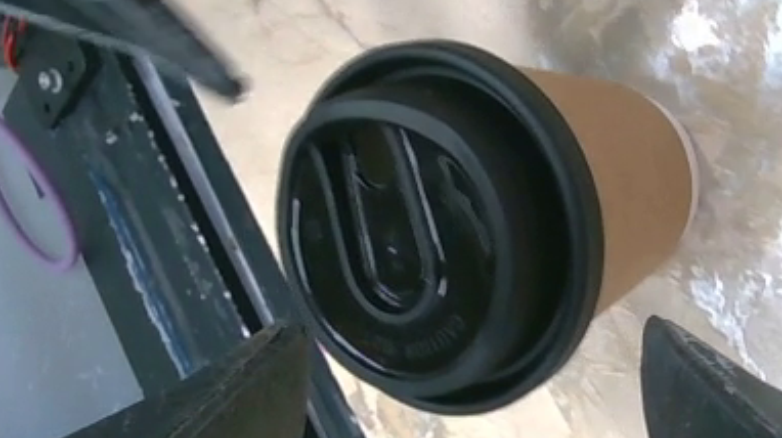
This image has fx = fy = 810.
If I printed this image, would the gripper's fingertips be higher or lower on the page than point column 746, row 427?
Higher.

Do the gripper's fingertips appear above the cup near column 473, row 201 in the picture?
No.

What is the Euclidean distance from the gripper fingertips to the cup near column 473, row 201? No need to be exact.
3 centimetres.

